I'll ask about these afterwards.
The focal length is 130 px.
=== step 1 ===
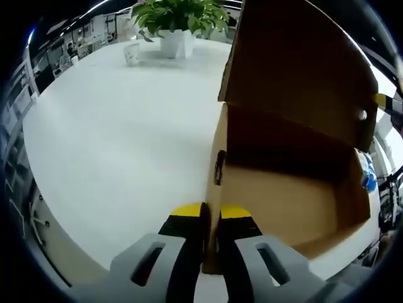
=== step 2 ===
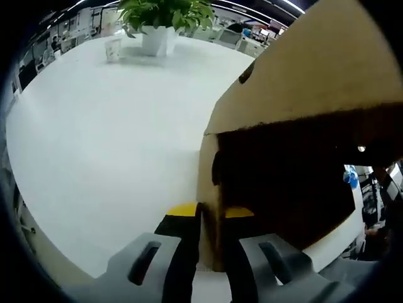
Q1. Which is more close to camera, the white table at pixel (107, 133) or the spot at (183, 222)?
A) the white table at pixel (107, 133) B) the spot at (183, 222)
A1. B

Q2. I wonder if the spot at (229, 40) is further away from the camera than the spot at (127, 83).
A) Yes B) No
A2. A

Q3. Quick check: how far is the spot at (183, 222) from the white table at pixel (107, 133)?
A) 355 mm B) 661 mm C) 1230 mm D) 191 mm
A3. D

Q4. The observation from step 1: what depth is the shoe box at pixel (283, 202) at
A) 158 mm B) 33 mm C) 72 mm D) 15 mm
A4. A

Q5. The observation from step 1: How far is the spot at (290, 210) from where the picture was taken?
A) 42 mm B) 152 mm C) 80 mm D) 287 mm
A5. B

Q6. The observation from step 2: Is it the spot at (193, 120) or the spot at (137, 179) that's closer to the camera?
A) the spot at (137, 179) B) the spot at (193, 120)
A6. A

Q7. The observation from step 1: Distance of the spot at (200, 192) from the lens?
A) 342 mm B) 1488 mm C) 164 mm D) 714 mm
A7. C

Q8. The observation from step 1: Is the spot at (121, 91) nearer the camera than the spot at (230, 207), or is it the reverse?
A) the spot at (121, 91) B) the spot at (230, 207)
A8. B

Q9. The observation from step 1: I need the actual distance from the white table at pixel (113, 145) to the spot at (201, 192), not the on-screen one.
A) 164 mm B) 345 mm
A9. A

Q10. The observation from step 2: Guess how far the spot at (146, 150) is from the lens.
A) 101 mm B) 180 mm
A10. B

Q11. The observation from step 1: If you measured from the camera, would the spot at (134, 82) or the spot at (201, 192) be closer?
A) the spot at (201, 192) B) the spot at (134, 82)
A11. A

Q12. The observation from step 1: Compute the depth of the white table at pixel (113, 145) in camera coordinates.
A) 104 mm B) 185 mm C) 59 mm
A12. B

